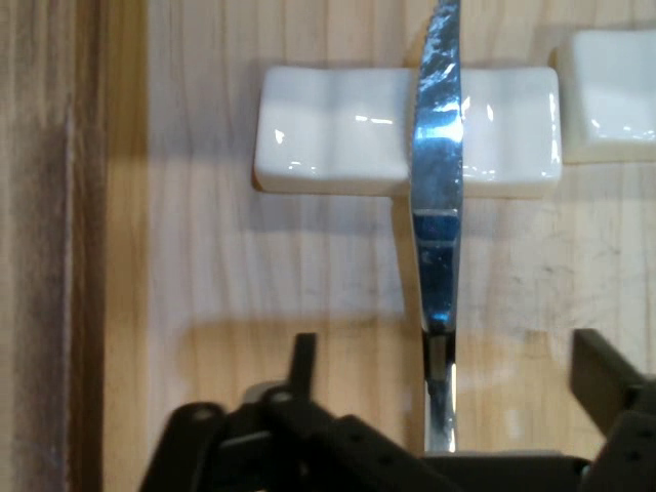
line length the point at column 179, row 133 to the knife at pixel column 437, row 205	99 mm
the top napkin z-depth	not found
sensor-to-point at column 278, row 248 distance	225 mm
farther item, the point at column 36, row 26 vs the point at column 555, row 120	the point at column 555, row 120
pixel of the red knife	red knife not visible
